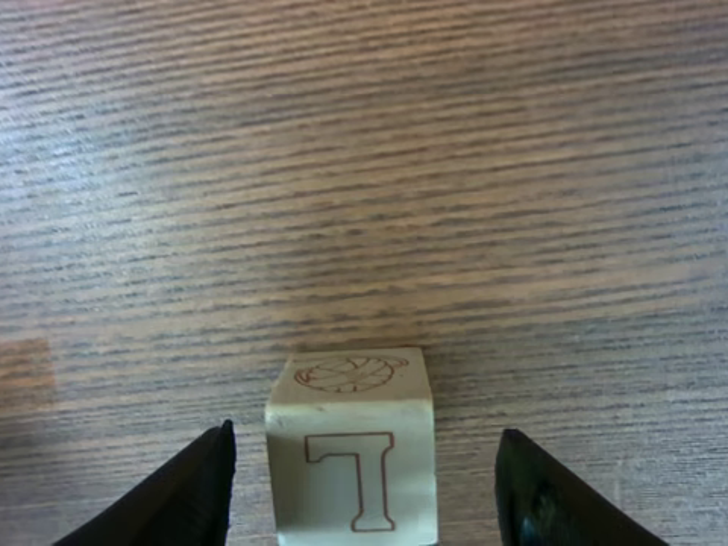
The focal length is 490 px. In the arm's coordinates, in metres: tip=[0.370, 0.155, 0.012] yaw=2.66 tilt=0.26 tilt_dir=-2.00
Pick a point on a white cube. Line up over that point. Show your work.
White cube: at (351, 407)
Going straight down, the gripper lands at: (364, 452)
Gap right in the picture ~ -0.002 m
Gap up in the picture ~ 0.012 m
Picture right, in the arm's axes = (cos(yaw), sin(yaw)) = (cos(2.66), sin(2.66)) = (-0.886, 0.463)
Picture up, in the arm's axes = (-sin(yaw), cos(yaw)) = (-0.463, -0.886)
Move = gap right * picture right + gap up * picture up = -0.002 * (-0.886, 0.463) + 0.012 * (-0.463, -0.886) = (-0.004, -0.012) m
Goal = tip + move = (0.370, 0.155) + (-0.004, -0.012) = (0.366, 0.143) m
Length of the move = sqrt((-0.004)**2 + (-0.012)**2) = 0.013 m
Already lined up (within 0.02 m)? 0.013 < 0.02, so yes
